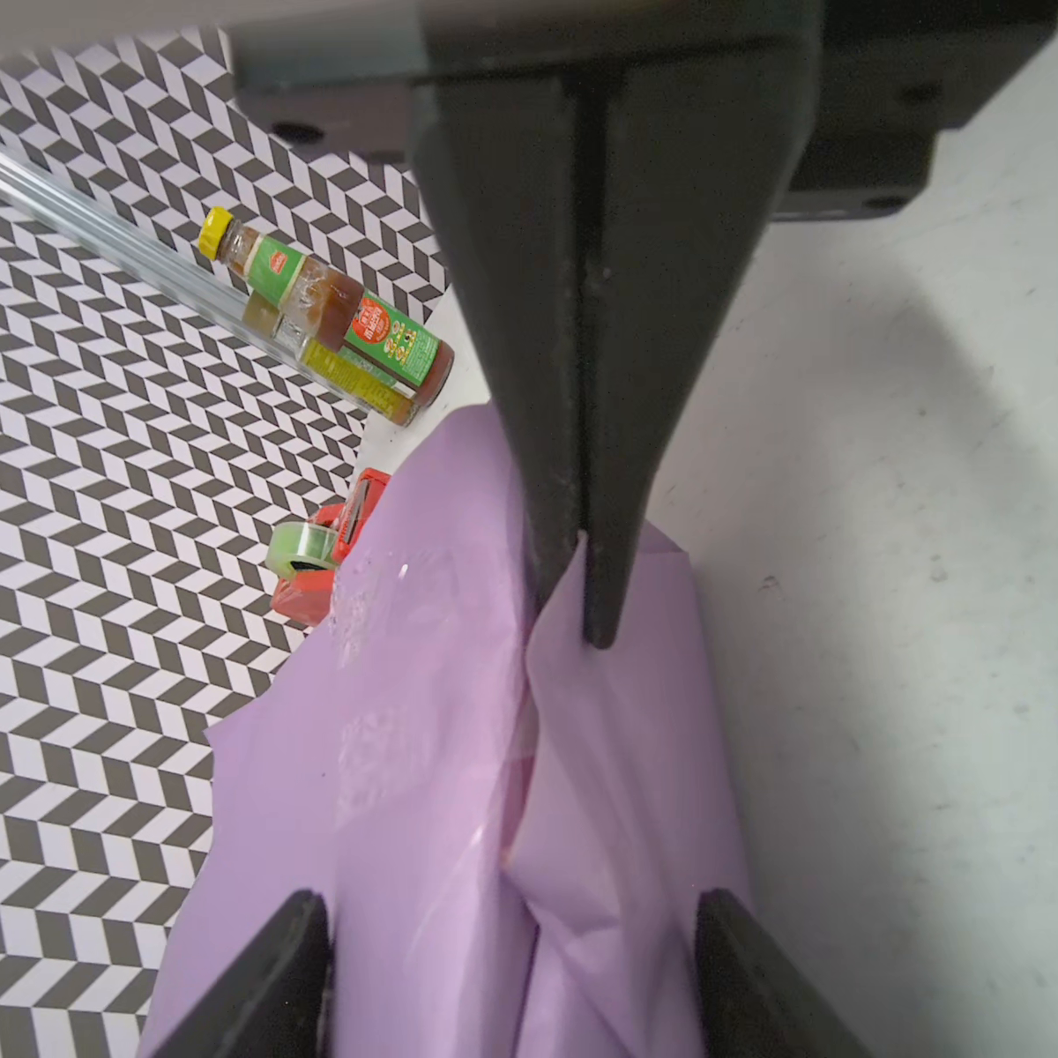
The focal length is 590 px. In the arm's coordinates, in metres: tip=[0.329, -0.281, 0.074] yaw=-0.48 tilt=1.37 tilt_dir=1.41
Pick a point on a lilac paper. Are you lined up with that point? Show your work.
Lilac paper: at (414, 733)
Where the gripper would land if lowered vertically: (485, 906)
Error right in the picture ≈ 0.006 m, ignoring height (the point only appears left of the landing spot because of the viewpoint)
Error up in the picture ≈ 0.020 m
Picture right, in the arm's axes = (cos(yaw), sin(yaw)) = (cos(-0.48), sin(-0.48)) = (0.887, -0.462)
Picture up, in the arm's axes = (-sin(yaw), cos(yaw)) = (0.462, 0.887)
Move = error right × picture right + error up × picture up = 0.006 × (0.887, -0.462) + 0.020 × (0.462, 0.887) = (0.015, 0.015) m
New position = tip + move = (0.329, -0.281) + (0.015, 0.015) = (0.344, -0.266) m
Distance to move = √(0.015² + 0.015²) = 0.021 m
Lined up (within 0.02 m)? 0.021 ≥ 0.02, so no
